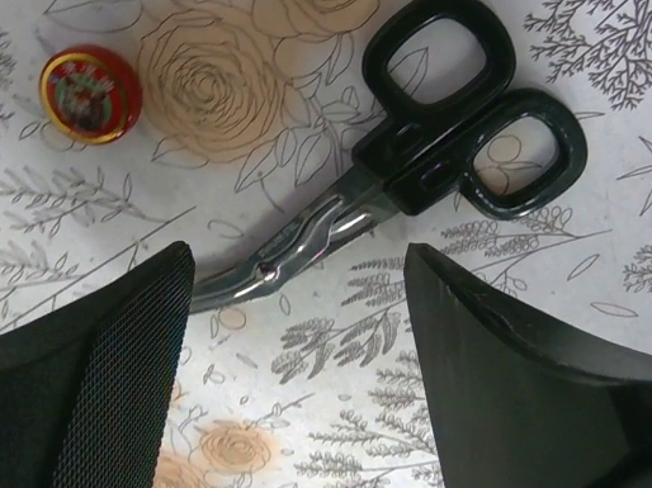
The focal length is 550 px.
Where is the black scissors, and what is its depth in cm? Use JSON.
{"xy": [414, 155], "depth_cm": 14.0}
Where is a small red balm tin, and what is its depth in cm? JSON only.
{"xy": [89, 83], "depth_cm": 13.8}
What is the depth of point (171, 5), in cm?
13.5
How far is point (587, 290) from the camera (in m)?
0.157
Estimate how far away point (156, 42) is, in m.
0.139
